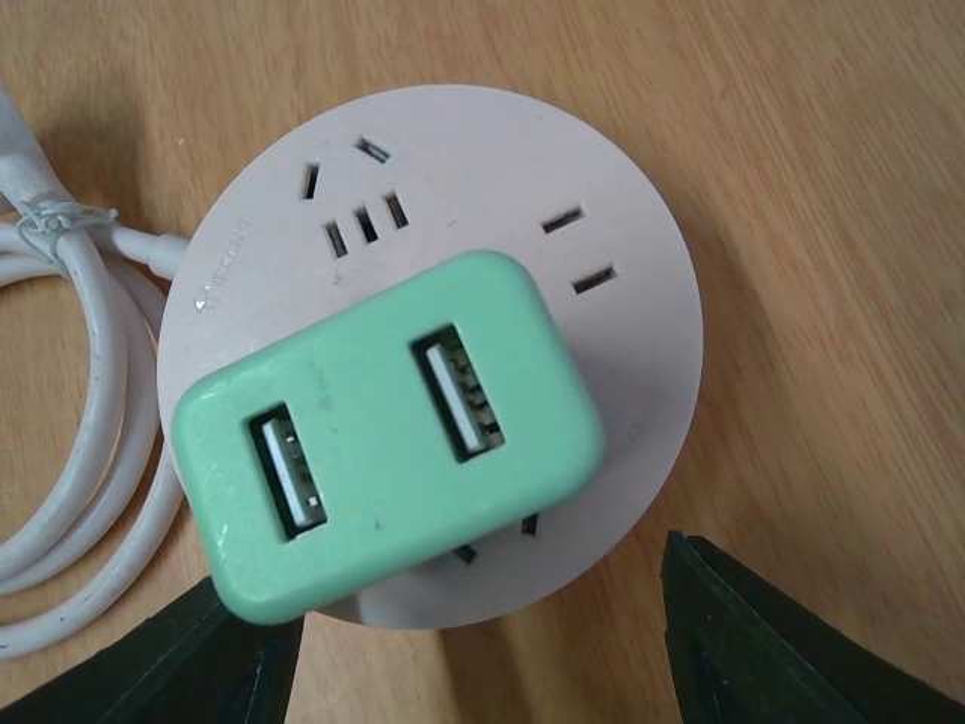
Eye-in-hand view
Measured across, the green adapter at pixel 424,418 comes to 0.024 meters.
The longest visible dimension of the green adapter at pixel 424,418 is 0.039 meters.
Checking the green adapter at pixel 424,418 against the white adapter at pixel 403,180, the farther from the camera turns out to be the white adapter.
